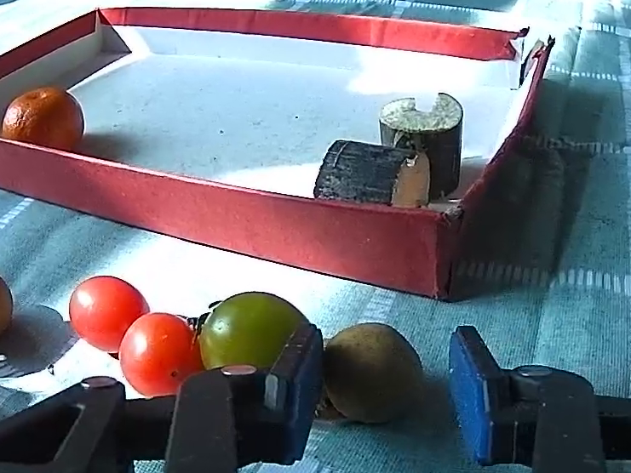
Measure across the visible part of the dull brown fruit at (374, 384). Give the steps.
True size ≈ 2.8 cm
Endpoints: (374, 322), (374, 424)
Apparent size = 424 − 322 = 102 px
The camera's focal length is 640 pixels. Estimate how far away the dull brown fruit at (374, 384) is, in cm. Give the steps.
Depth = focal length × true size ÷ apparent size = 640 × 2.8 ÷ 102 = 17.6 cm
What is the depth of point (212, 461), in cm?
6.9
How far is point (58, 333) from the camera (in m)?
0.199
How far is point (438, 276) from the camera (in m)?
0.210
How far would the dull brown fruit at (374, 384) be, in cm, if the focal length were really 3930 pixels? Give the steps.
Depth = focal length × true size ÷ apparent size = 3930 × 2.8 ÷ 102 = 107.9 cm
